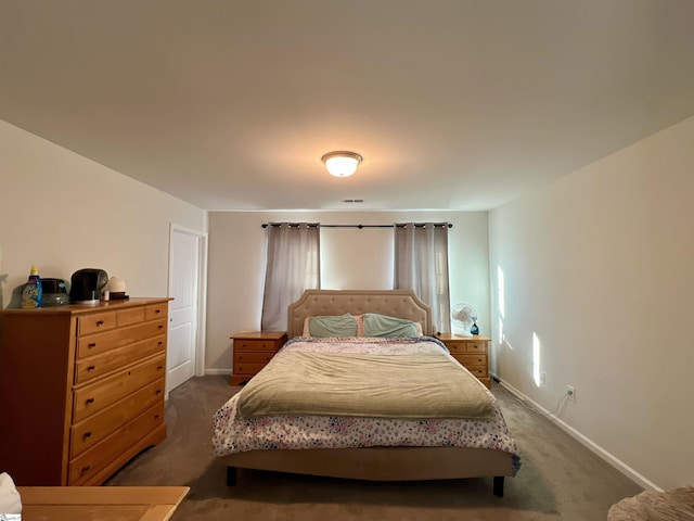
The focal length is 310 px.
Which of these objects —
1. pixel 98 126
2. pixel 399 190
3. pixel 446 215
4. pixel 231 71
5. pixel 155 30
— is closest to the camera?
pixel 155 30

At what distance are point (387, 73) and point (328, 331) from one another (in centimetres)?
311

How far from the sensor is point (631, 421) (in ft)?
7.23

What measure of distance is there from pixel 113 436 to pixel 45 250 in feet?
4.60

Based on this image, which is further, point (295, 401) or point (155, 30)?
point (295, 401)

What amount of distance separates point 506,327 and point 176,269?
14.3ft

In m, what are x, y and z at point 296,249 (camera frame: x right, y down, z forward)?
(-0.74, -0.17, 4.58)

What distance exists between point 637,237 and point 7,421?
424cm

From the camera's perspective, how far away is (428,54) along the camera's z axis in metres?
1.34

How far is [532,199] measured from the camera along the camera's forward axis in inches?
136

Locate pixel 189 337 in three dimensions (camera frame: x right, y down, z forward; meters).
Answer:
(-2.21, 1.07, 4.37)

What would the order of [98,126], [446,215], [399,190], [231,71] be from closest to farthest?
[231,71] < [98,126] < [399,190] < [446,215]

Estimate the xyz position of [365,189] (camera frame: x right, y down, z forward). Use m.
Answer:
(0.21, -0.79, 3.44)

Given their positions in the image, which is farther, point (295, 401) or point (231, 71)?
point (295, 401)

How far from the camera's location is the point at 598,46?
128 centimetres

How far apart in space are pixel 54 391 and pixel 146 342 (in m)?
0.73

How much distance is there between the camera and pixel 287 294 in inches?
179

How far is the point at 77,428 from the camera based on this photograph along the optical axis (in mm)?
1886

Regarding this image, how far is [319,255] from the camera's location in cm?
457

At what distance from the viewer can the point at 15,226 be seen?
203 cm

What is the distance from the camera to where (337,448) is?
6.70 feet

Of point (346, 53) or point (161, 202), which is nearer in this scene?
point (346, 53)

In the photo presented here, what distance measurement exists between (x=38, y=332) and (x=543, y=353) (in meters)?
4.17
